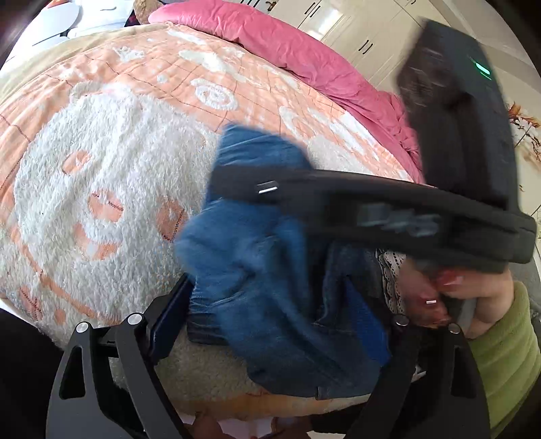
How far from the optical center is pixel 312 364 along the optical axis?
8.4 cm

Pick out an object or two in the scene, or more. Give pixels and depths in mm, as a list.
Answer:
- bed [101,168]: 96 mm

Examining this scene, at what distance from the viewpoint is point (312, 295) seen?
94mm

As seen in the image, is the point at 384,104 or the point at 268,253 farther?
the point at 384,104

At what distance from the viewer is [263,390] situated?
97mm

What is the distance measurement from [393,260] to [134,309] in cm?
25.4

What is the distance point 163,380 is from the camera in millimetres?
70

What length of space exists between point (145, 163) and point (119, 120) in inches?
2.20

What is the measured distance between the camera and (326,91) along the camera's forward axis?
0.686 m

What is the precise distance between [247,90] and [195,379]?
0.348 metres

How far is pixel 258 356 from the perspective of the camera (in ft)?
0.279

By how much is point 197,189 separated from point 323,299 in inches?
4.06

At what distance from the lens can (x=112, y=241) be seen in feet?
0.280

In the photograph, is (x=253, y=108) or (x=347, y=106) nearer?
(x=253, y=108)

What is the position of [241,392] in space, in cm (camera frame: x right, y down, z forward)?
(-1.6, 10.0, 9.0)

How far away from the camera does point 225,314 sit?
8.8 centimetres

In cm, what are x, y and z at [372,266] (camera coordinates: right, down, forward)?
(10.0, 4.3, 18.0)

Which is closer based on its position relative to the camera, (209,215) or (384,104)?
(209,215)
